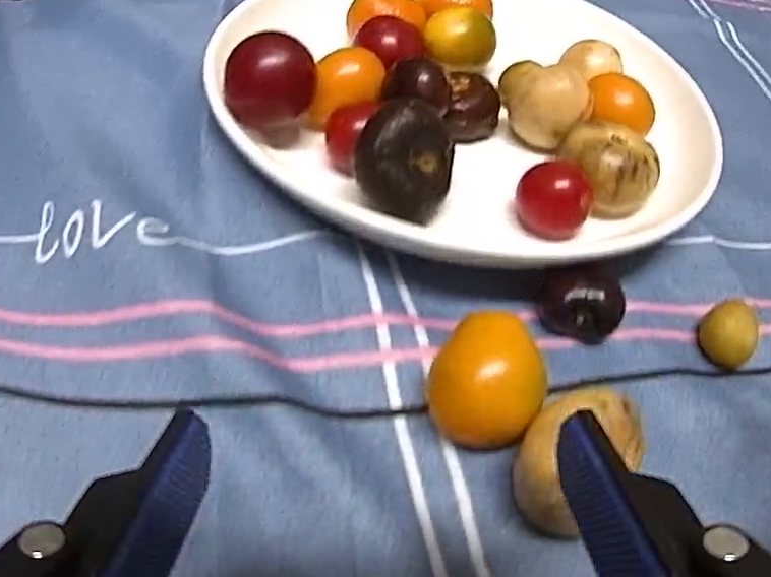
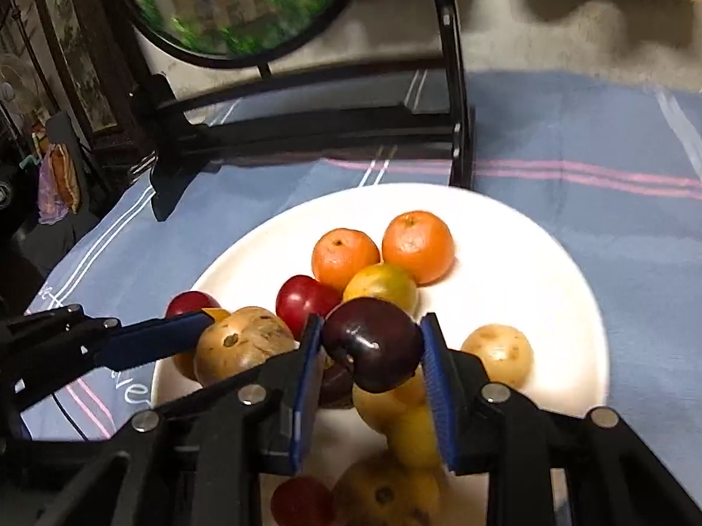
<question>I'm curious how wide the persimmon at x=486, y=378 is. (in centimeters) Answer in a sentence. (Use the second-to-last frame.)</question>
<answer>The width across the persimmon at x=486, y=378 works out to 3.6 centimeters.</answer>
